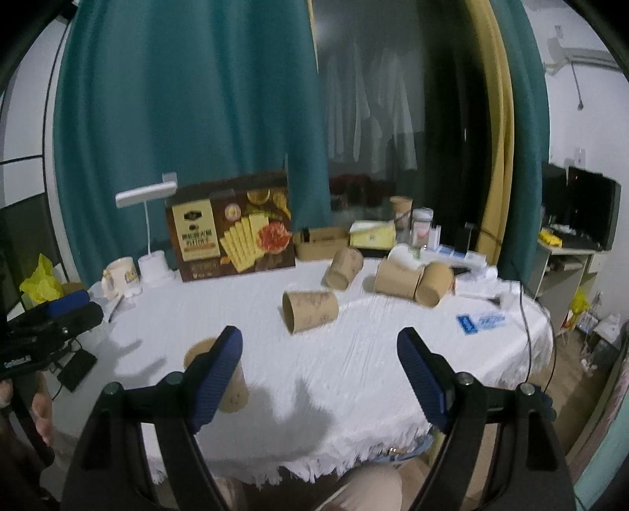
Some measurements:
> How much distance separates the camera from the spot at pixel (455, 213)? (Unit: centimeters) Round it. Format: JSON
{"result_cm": 108}
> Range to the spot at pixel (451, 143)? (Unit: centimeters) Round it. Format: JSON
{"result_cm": 97}
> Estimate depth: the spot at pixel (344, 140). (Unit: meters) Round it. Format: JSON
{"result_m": 1.06}
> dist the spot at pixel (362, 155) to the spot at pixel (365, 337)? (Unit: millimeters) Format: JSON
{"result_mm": 1041}
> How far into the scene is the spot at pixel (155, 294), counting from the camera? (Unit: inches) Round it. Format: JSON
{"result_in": 21}
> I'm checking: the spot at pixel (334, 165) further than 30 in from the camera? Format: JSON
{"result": true}
